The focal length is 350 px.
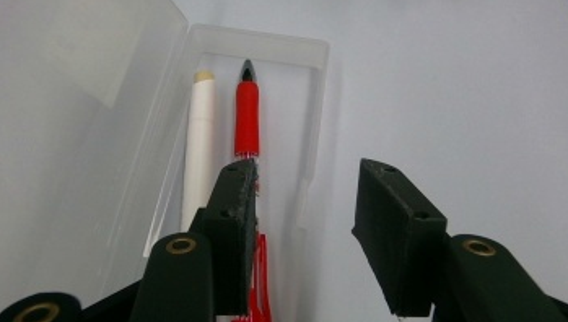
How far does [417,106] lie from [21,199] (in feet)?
0.579

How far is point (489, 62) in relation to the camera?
20.0cm

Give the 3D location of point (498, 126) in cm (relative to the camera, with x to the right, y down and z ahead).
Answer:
(11.1, -1.8, 18.4)

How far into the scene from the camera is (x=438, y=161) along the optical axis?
176mm

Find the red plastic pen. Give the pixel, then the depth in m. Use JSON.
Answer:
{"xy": [246, 119], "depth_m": 0.169}

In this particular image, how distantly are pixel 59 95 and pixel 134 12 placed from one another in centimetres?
5.3

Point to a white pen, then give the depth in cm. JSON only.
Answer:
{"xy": [199, 143], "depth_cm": 17.0}

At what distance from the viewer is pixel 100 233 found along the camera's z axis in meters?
0.140

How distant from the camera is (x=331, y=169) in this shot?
17.2 centimetres

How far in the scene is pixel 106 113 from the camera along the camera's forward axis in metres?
0.138

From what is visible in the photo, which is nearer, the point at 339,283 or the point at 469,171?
the point at 339,283

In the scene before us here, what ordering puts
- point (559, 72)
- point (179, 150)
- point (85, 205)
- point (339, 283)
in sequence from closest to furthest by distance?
point (85, 205) < point (339, 283) < point (179, 150) < point (559, 72)

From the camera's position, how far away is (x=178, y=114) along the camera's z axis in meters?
0.181

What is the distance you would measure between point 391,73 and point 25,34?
164 millimetres

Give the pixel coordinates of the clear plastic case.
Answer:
(310, 59)

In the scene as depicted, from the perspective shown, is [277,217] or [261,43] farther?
[261,43]

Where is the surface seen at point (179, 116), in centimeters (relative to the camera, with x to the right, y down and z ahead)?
(-5.4, -2.3, 18.0)

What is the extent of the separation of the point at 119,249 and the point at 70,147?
0.176 feet

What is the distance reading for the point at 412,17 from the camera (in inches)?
8.28

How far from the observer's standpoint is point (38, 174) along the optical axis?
4.42 inches
